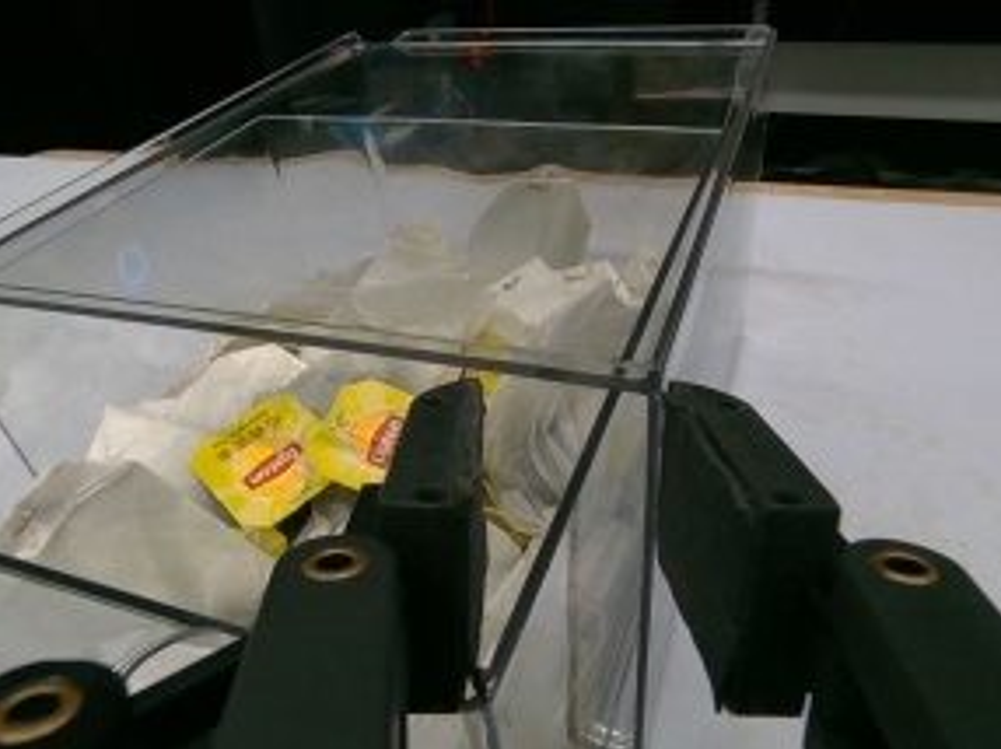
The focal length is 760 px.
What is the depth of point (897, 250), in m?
0.343
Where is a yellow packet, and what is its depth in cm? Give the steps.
Location: (365, 414)
Edges: (340, 479), (379, 382)
Size in pixels = sqrt((379 - 340)^2 + (479 - 382)^2) = 105 px
Actual size ≈ 2.3 cm
Depth = focal length * actual size / size in pixels = 760 * 2.3 / 105 = 16.6 cm
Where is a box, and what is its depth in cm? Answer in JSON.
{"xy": [355, 169], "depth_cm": 28.8}
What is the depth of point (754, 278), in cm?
33.6
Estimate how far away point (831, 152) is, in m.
1.958
